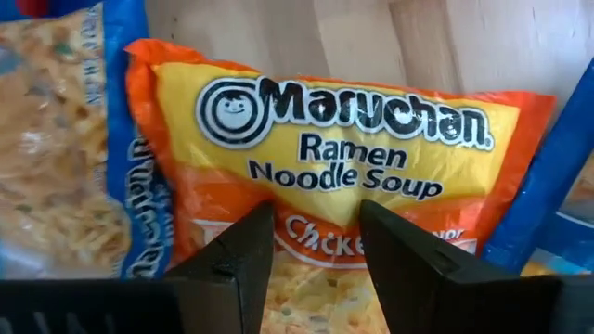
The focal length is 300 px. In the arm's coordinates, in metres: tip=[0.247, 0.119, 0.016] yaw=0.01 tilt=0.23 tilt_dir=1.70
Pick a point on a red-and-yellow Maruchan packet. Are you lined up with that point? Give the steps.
Red-and-yellow Maruchan packet: pixel (316, 144)
Spot straight below the gripper: (325, 218)
Error right in the image ≈ -0.004 m
Error up in the image ≈ 0.027 m
Image right, in the arm's axes = (cos(yaw), sin(yaw)) = (cos(0.01), sin(0.01)) = (1.000, 0.010)
Image up, in the arm's axes = (-sin(yaw), cos(yaw)) = (-0.010, 1.000)
Move = error right * image right + error up * image up = -0.004 * (1.000, 0.010) + 0.027 * (-0.010, 1.000) = (-0.004, 0.027) m
Goal = tip + move = (0.247, 0.119) + (-0.004, 0.027) = (0.243, 0.146) m
Distance to move = sqrt((-0.004)^2 + 0.027^2) = 0.027 m
Lined up (within 0.02 m)? 0.027 >= 0.02, so no
